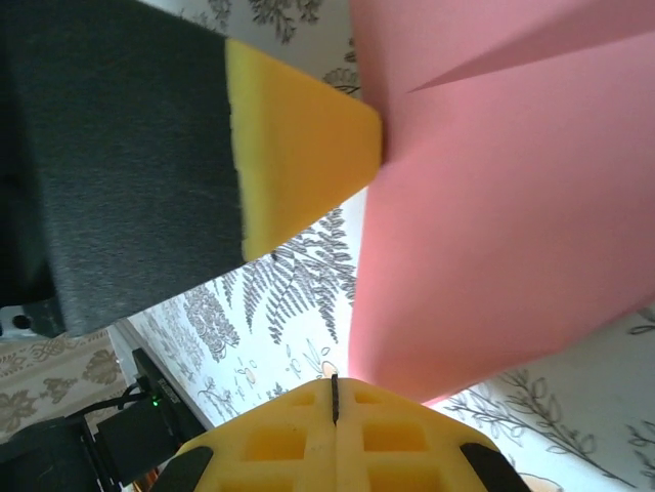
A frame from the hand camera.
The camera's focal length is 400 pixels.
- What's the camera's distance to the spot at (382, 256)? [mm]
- 104 mm.
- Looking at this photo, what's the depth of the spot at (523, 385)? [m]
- 0.085 m.
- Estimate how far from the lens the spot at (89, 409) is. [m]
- 0.367 m.
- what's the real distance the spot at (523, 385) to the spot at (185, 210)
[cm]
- 7.6 cm.
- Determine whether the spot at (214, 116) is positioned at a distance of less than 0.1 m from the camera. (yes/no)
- Yes.
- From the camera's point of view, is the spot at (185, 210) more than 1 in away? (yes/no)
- Yes.
